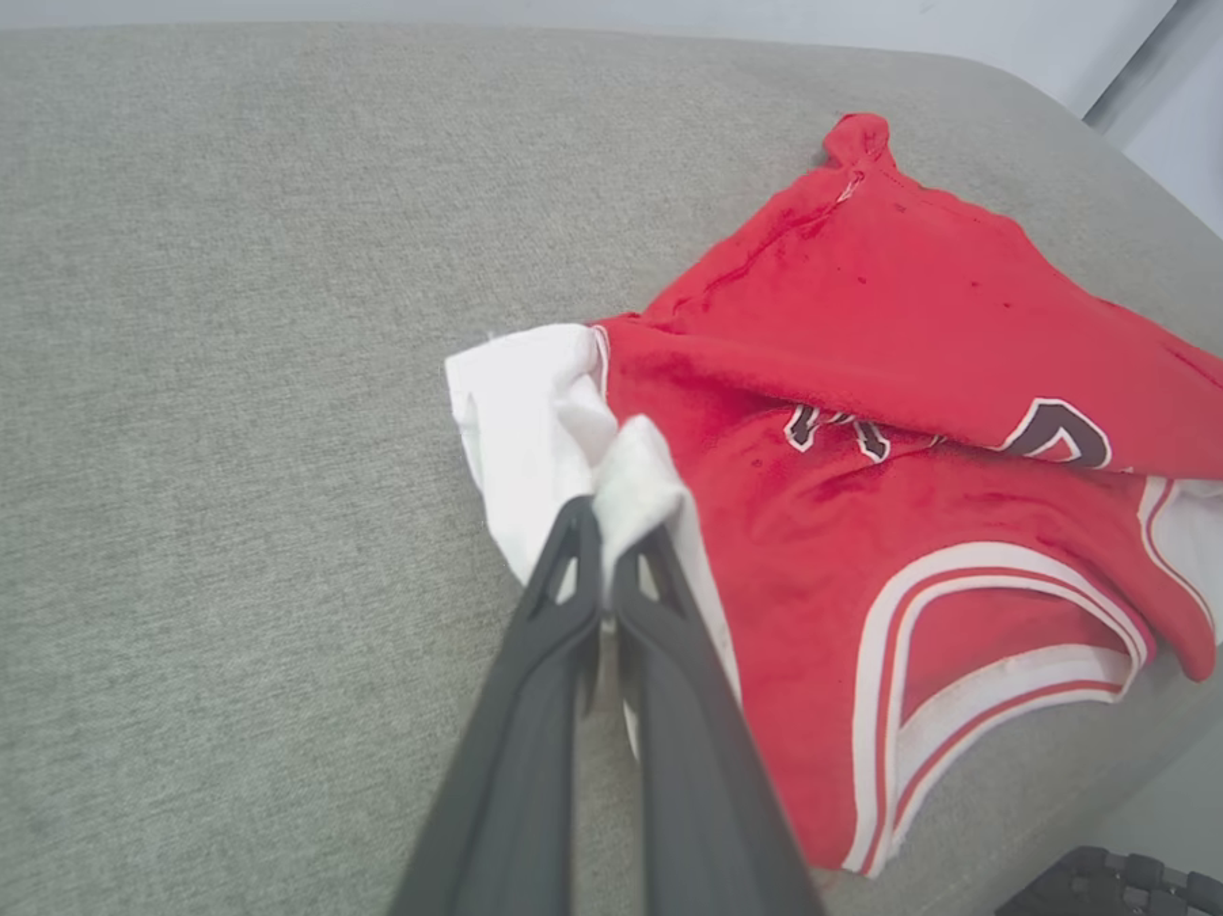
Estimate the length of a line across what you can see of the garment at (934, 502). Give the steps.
True span ≈ 23.7 cm
Edge pixels: (759, 214), (1056, 701)
Span in pixels = sqrt((1056 - 759)^2 + (701 - 214)^2) = 570 px
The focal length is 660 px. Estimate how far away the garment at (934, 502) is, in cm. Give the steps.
Depth = focal length * true span / span in pixels = 660 * 23.7 / 570 = 27.4 cm
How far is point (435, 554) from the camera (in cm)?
19.8
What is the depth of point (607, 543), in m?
0.09
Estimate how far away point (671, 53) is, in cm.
42.2
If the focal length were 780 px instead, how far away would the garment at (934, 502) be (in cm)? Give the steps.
Depth = focal length * true span / span in pixels = 780 * 23.7 / 570 = 32.4 cm
